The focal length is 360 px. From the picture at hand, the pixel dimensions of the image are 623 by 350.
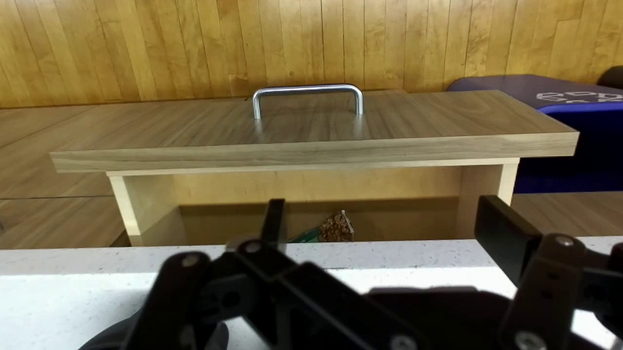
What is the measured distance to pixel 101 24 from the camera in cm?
106.3

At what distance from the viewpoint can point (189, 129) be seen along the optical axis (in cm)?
35.6

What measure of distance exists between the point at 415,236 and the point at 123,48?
1.064m

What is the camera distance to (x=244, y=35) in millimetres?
1043

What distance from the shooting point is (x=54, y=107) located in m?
1.031

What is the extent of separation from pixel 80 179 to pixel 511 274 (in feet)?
1.964

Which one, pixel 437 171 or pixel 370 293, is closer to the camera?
pixel 370 293

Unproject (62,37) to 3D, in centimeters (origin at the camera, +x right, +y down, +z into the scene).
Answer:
(-76.8, -42.0, 108.9)

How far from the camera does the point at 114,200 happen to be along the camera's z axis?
0.478 meters

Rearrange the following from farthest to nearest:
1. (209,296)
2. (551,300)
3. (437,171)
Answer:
1. (437,171)
2. (209,296)
3. (551,300)

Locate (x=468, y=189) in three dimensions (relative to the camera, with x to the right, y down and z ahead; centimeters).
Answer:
(16.6, 1.5, 38.3)

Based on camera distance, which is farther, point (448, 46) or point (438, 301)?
point (448, 46)

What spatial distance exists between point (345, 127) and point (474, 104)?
0.491 feet

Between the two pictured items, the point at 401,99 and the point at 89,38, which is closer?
the point at 401,99

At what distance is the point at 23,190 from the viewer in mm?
521

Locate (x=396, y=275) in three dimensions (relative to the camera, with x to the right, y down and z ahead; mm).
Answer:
(68, 83, 295)

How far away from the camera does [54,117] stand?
3.031ft

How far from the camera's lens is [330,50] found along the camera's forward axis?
104.4 cm

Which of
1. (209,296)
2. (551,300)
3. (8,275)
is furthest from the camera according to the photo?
(8,275)

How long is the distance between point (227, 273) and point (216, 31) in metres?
1.068

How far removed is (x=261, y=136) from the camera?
325 mm

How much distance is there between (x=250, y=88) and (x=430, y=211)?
32.49 inches

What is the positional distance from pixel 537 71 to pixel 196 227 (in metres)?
1.050
